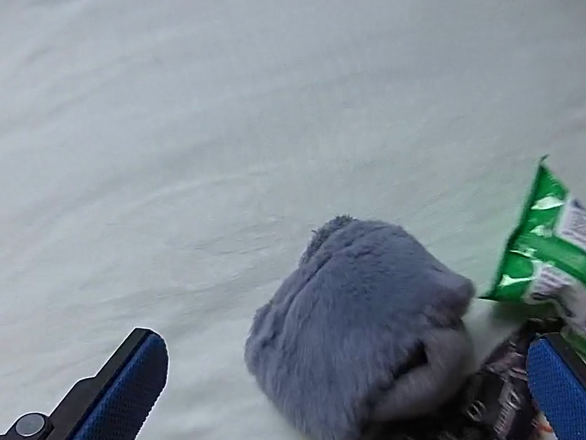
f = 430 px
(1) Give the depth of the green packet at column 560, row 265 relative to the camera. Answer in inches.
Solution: Somewhere near 6.7 in.
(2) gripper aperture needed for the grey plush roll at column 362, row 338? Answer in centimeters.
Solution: Something like 6.7 cm.
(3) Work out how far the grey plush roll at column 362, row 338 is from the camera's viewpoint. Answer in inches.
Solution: Maybe 4.9 in.
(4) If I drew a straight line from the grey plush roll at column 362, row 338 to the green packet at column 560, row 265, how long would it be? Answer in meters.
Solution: 0.101 m
